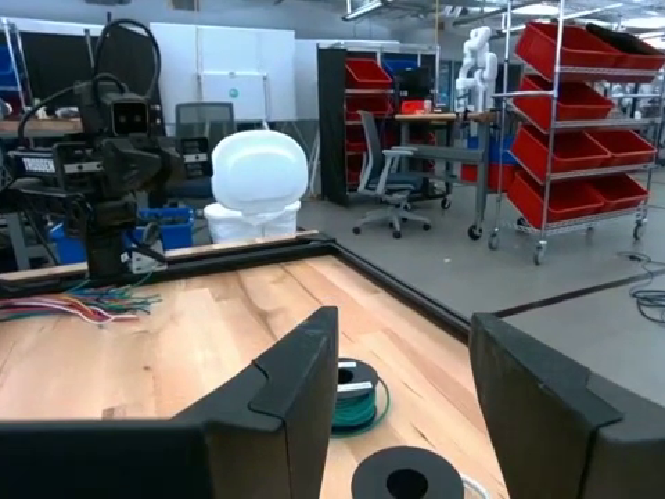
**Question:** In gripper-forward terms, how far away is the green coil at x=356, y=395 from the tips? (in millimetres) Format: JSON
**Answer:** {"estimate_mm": 221}

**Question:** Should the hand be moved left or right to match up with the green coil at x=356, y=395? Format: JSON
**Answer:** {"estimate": "left"}

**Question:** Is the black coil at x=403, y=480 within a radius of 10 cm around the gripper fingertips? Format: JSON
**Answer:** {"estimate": false}

